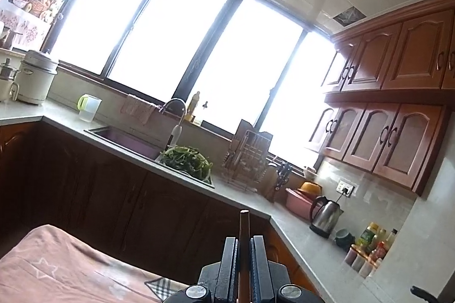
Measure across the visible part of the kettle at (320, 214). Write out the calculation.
Physical size ≈ 19.1 cm
Edges: (310, 208), (336, 223)
Size in pixels = √((336 - 310)² + (223 - 208)²) = 30 px
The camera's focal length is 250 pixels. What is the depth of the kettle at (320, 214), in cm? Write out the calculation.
Depth = focal length × physical size / size in pixels = 250 × 19.1 / 30 = 159.2 cm
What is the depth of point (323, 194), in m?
1.952
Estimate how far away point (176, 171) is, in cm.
132.9
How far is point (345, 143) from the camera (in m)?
1.461
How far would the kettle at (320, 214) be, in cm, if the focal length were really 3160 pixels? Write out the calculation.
Depth = focal length × physical size / size in pixels = 3160 × 19.1 / 30 = 2011.9 cm
